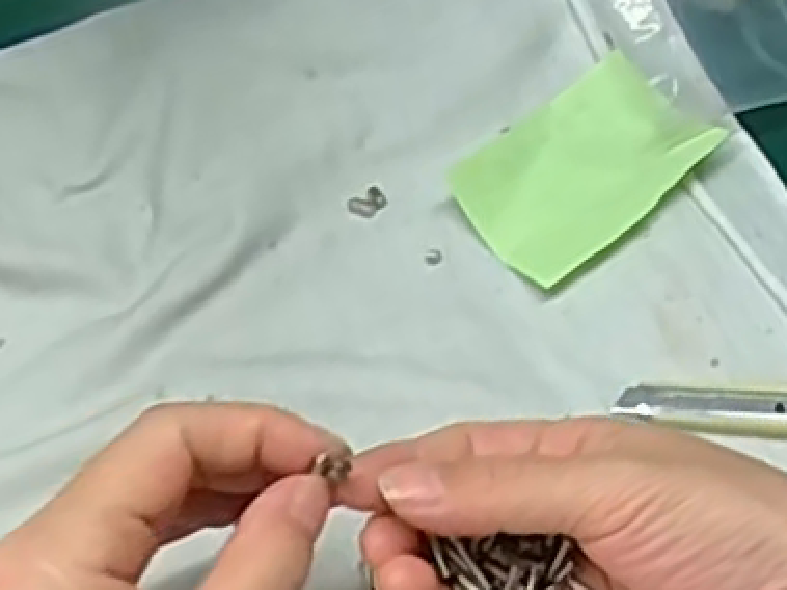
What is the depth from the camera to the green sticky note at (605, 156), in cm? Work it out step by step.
Opposite edges: (483, 243), (672, 103)
True span across the view ≈ 8.8 cm
Span in the image = √((672 − 483)² + (243 − 103)²) = 235 px
Focal length ≈ 1180 px
Depth = focal length × true span ÷ span in the image = 1180 × 8.8 ÷ 235 = 44.2 cm
